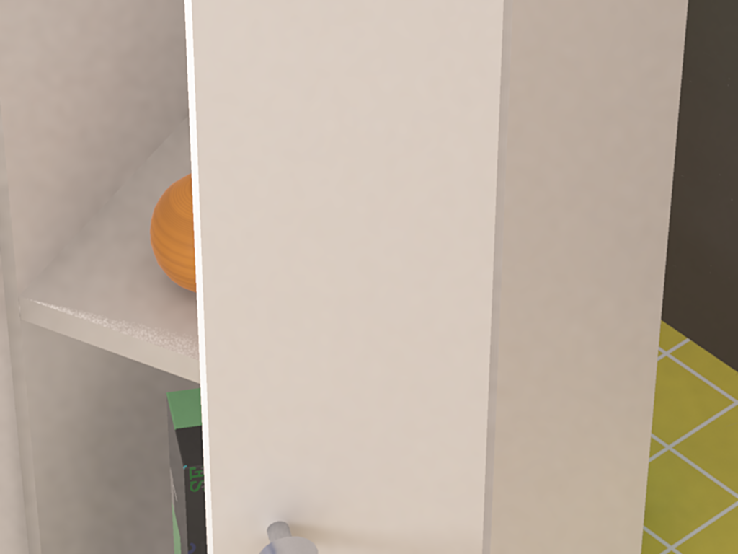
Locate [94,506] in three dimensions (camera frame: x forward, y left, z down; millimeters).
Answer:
(1612, 142, 119)

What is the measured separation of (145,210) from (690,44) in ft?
1.924

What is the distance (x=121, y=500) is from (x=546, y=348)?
33.7 centimetres

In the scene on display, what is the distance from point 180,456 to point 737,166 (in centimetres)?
61.4

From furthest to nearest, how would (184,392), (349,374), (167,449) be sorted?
(167,449), (184,392), (349,374)

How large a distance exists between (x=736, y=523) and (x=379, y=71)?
2.106ft

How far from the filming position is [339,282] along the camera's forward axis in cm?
127.1

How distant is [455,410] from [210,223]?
0.160m

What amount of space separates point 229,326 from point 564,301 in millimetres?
190

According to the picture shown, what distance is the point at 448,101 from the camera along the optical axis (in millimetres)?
1225

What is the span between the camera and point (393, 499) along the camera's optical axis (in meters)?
1.358

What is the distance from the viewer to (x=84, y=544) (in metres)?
1.615

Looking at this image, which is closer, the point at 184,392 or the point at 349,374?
the point at 349,374

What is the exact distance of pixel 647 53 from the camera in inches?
54.84

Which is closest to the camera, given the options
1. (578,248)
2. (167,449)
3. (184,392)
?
(578,248)

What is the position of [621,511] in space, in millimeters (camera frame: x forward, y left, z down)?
(1593, -130, 120)

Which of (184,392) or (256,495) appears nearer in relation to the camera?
(256,495)

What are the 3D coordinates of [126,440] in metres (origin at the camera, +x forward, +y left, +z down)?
(1.623, 0.127, 0.085)

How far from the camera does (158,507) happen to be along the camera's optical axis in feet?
5.538

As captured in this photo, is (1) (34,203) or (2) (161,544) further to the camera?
(2) (161,544)

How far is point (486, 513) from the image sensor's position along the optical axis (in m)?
1.394

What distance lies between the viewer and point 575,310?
4.637ft

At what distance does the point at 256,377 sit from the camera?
129.4 centimetres
